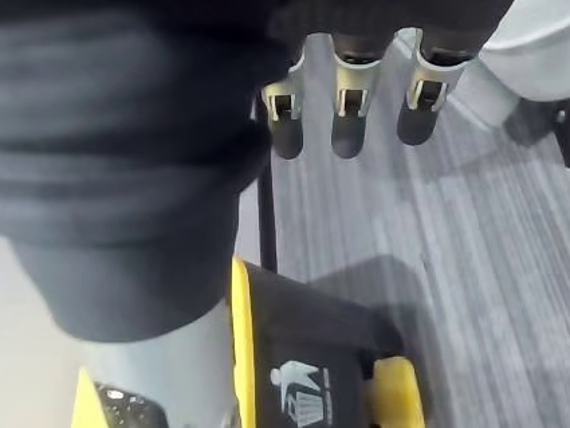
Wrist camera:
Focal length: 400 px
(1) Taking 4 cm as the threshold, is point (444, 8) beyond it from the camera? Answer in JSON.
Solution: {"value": true}
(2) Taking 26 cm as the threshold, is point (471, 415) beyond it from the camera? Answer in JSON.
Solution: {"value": true}
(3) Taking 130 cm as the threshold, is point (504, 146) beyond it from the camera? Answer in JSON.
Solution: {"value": false}
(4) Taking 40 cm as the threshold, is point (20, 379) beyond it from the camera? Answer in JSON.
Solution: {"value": true}
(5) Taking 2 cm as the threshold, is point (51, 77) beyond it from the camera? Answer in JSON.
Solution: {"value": true}
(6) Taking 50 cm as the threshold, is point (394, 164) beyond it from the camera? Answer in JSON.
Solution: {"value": true}
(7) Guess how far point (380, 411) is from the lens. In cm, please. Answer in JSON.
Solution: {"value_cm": 61.5}
